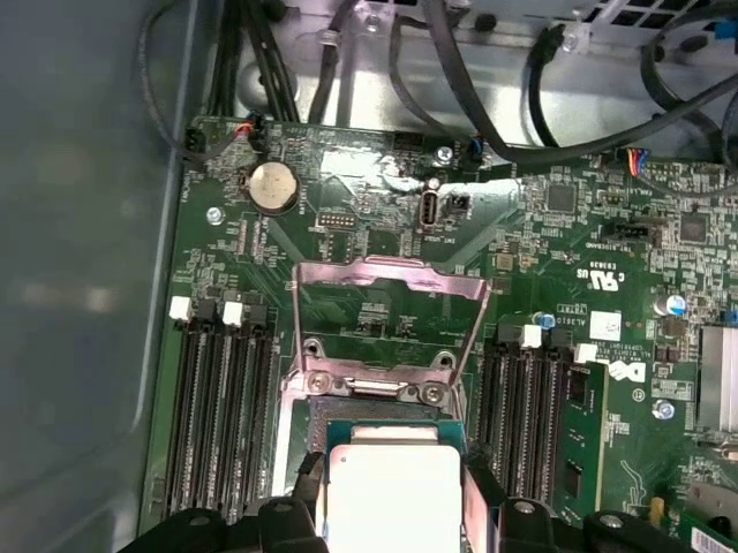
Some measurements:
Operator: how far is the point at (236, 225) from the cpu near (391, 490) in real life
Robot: 121 mm.
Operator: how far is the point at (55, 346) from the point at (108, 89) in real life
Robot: 80 mm.
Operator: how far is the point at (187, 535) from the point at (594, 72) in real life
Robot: 243 mm.
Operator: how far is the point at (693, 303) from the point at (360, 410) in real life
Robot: 149 mm.
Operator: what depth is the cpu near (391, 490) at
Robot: 147 mm.
